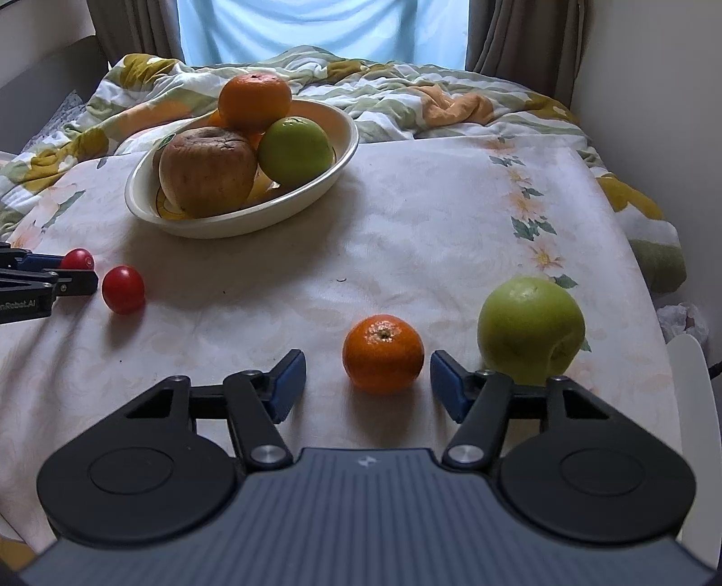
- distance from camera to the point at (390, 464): 5.4 centimeters
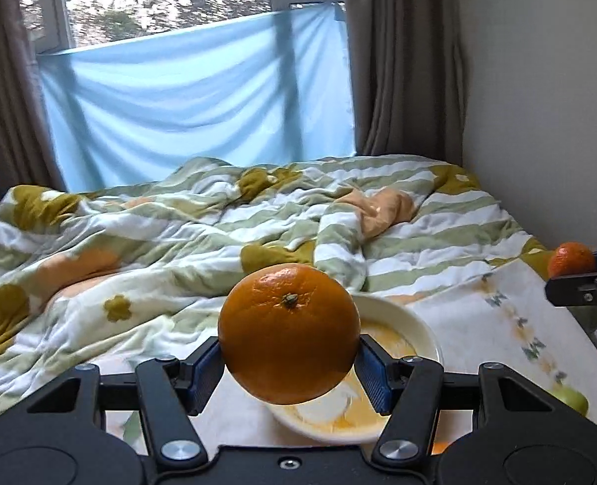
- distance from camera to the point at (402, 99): 135.3 centimeters
